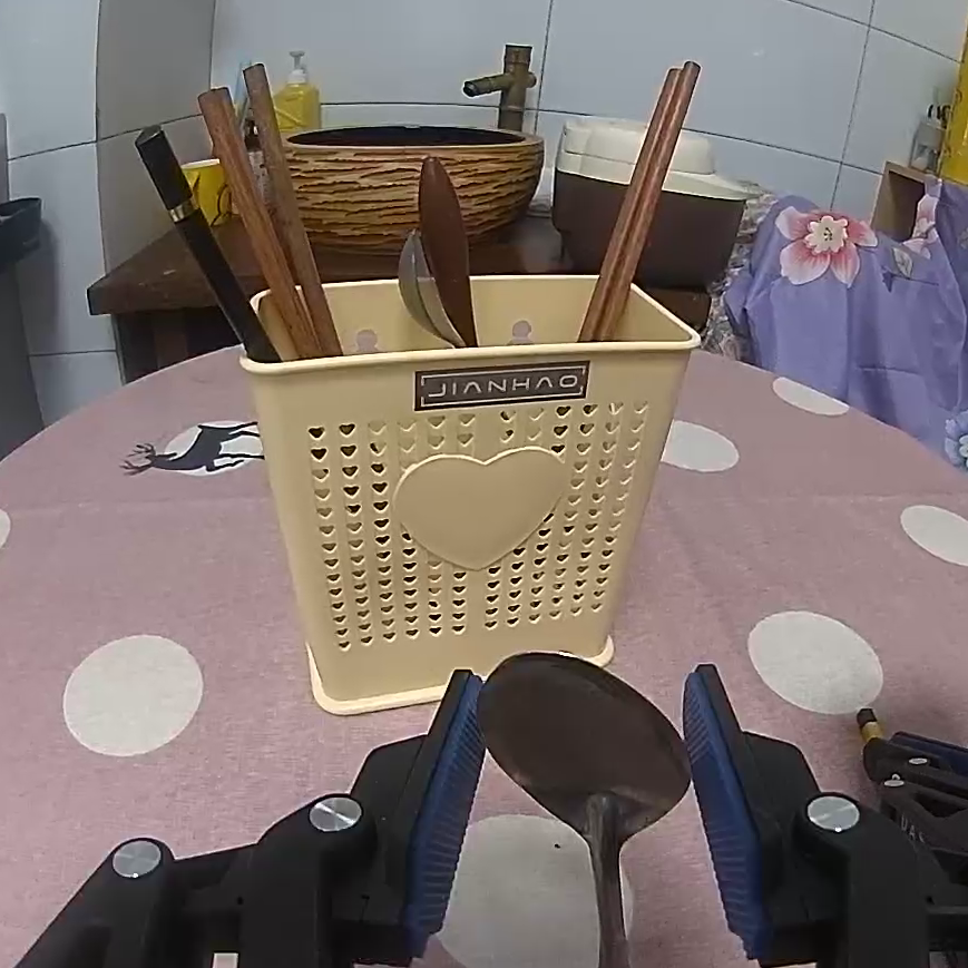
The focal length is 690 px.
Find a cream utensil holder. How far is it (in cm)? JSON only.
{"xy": [473, 489], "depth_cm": 21.6}
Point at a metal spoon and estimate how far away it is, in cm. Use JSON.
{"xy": [585, 756], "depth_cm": 11.1}
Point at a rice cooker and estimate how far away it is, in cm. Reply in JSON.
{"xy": [695, 232], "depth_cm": 73.2}
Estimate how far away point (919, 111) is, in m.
1.087
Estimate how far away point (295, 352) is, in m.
0.216
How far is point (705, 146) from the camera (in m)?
0.702
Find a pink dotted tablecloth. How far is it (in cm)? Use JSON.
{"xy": [139, 545], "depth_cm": 32.0}
